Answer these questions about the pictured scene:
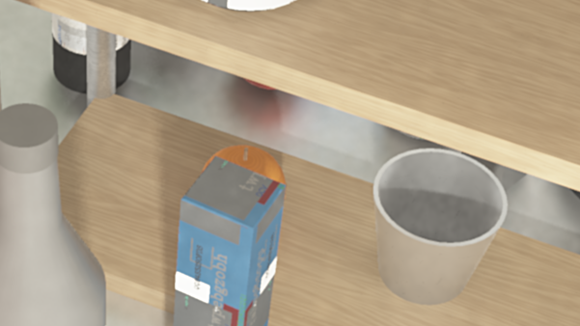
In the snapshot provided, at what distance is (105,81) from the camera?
3.686ft

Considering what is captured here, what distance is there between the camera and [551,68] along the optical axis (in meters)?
0.85

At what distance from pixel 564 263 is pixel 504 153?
0.882 ft

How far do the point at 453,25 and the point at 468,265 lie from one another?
0.622 ft

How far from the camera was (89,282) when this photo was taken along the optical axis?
0.77m

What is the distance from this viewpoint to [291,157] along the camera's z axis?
3.638ft

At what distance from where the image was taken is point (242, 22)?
2.808 ft

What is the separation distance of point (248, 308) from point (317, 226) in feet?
0.69

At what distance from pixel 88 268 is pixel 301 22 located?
0.646ft

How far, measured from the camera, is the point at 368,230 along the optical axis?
1064mm

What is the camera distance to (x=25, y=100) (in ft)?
3.78

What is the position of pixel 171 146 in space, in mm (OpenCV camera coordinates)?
(-87, -12, 1106)

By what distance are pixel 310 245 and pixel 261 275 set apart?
19.3 cm

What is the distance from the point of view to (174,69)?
46.95 inches

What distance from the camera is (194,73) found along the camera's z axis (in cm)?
119.2

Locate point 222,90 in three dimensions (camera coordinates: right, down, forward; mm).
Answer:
(-53, -57, 1181)

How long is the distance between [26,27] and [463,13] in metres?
0.46

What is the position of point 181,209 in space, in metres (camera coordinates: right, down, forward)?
(-0.059, 0.026, 0.823)
